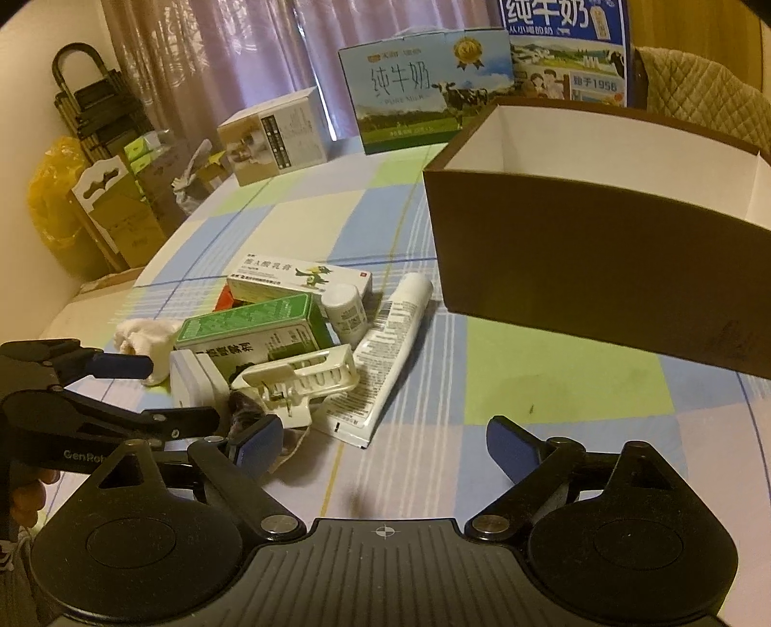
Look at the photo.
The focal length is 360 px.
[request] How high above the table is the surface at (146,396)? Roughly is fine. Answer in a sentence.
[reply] Relative to the table, the height of the surface at (146,396) is 0 millimetres.
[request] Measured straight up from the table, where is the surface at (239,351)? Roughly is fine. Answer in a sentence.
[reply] The surface at (239,351) is 37 millimetres above the table.
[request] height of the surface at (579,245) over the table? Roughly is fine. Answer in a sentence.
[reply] The surface at (579,245) is 80 millimetres above the table.
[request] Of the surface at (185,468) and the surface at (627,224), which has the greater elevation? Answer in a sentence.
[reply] Of the surface at (185,468) and the surface at (627,224), the surface at (185,468) is higher.
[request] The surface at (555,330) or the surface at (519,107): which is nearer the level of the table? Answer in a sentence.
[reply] Of the surface at (555,330) and the surface at (519,107), the surface at (555,330) is lower.
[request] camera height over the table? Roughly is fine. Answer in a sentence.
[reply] The lens's height over the table is 202 millimetres.
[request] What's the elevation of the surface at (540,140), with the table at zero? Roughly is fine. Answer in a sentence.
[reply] Relative to the table, the height of the surface at (540,140) is 66 millimetres.
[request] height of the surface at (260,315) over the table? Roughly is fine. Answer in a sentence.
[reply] The surface at (260,315) is 54 millimetres above the table.
